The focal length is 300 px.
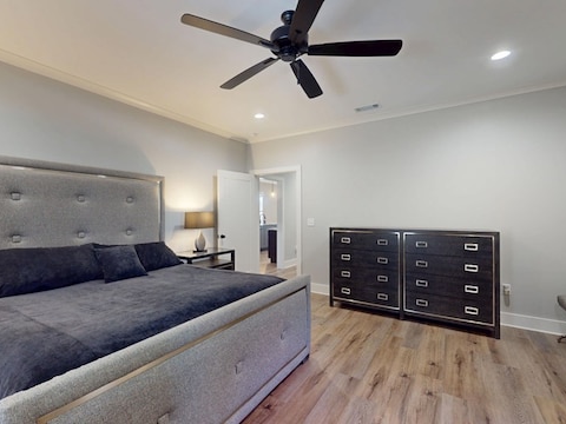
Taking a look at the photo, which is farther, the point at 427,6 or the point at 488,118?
the point at 488,118

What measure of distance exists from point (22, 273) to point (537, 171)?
479 centimetres

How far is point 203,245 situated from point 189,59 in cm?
229

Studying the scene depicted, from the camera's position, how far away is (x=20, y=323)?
4.33 feet

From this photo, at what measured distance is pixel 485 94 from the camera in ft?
11.5

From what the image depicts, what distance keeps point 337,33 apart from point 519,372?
2.97 metres

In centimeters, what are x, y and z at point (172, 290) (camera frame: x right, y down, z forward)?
(-77, 54, 198)

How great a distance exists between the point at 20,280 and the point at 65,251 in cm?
43

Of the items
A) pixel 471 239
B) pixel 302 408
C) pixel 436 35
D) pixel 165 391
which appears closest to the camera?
pixel 165 391

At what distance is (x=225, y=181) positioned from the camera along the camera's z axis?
458 centimetres

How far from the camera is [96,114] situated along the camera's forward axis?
298 centimetres

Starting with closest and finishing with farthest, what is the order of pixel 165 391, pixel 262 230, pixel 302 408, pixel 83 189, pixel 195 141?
pixel 165 391, pixel 302 408, pixel 83 189, pixel 195 141, pixel 262 230

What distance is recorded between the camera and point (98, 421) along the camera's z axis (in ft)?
3.14

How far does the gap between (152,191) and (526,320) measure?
442 cm

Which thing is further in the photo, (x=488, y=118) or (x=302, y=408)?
(x=488, y=118)

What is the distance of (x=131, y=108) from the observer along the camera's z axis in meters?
3.33

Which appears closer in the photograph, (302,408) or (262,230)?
(302,408)

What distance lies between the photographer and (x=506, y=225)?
3.50m

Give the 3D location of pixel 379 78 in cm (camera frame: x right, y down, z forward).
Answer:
(93, -132, 302)

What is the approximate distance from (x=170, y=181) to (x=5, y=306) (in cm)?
242

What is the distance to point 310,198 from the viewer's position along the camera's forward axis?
4.69m

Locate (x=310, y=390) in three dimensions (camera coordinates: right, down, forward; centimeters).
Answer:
(18, 126, 212)

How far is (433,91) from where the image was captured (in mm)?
3393
